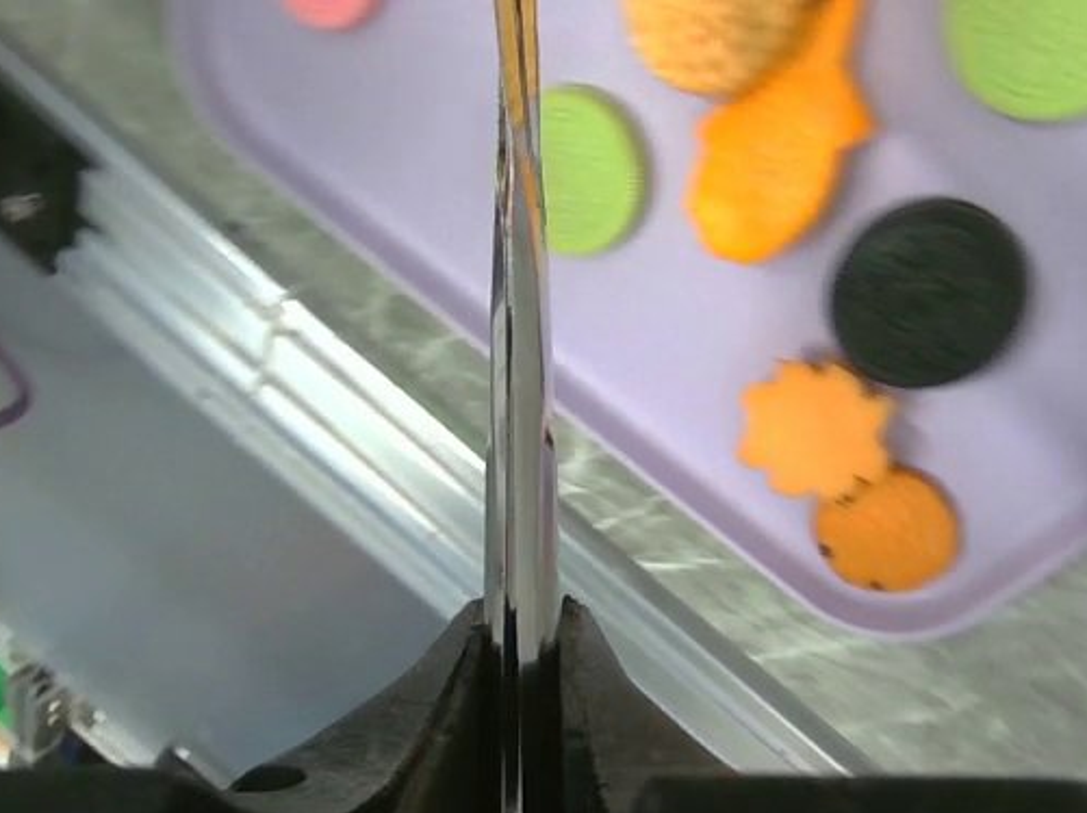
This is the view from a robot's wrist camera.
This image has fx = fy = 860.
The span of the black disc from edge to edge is 0.044 meters.
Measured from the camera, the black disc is 0.200 meters away.
